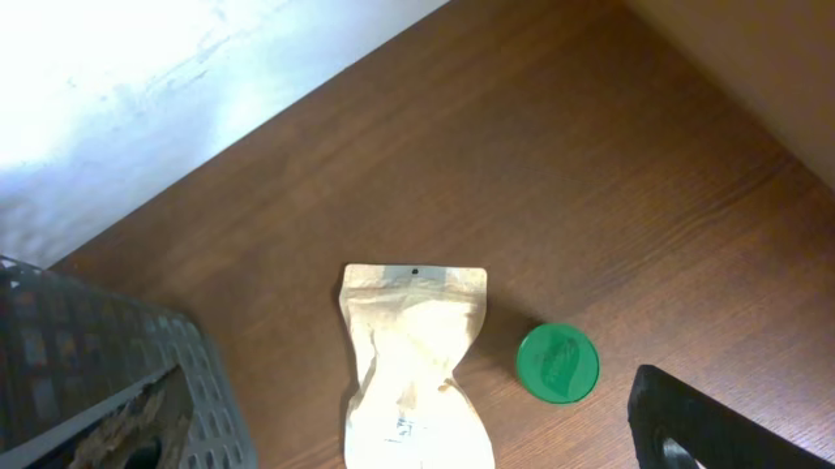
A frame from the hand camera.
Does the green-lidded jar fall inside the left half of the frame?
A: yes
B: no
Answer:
B
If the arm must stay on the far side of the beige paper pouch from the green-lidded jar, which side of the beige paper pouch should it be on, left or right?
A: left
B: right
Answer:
A
